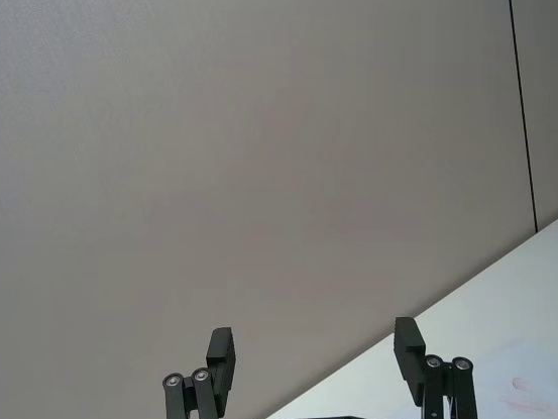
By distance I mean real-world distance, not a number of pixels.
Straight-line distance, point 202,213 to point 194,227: 1.3 centimetres.
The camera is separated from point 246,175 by 34.3 centimetres.
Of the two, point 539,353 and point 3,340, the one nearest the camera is point 3,340.
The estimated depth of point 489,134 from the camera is 50.1 centimetres.
